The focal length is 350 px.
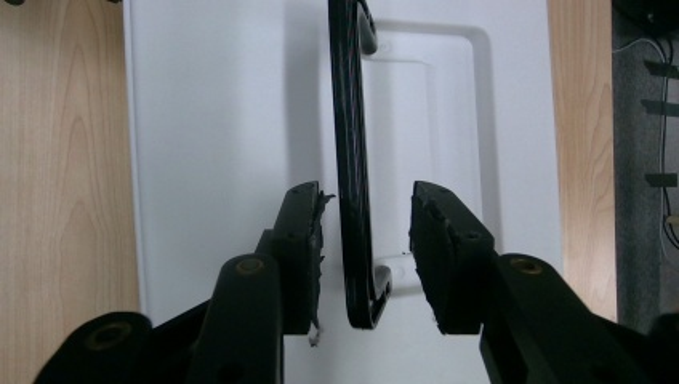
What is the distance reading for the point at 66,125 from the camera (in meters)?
0.24

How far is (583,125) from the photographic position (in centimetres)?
33.9

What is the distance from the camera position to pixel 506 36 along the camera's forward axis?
157 millimetres

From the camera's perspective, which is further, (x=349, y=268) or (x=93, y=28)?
(x=93, y=28)

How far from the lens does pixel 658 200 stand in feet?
3.91

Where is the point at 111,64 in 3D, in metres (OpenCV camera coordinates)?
(-0.161, -0.090, 0.244)

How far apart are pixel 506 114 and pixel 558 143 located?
0.722 feet

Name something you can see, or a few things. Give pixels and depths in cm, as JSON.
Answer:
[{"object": "handle", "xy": [348, 120], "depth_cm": 8.6}]

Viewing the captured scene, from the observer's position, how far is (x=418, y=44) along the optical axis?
0.15 metres

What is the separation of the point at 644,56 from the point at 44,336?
1.66m

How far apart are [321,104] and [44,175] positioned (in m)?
0.23

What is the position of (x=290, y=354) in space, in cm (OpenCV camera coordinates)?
(-1.5, 5.1, 10.9)

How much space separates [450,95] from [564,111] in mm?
245

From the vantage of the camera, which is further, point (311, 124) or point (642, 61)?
point (642, 61)

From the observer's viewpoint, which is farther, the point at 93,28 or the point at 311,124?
the point at 93,28

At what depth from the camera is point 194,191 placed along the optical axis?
107 millimetres

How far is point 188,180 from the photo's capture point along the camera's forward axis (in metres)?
0.11

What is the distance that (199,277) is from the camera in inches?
4.13
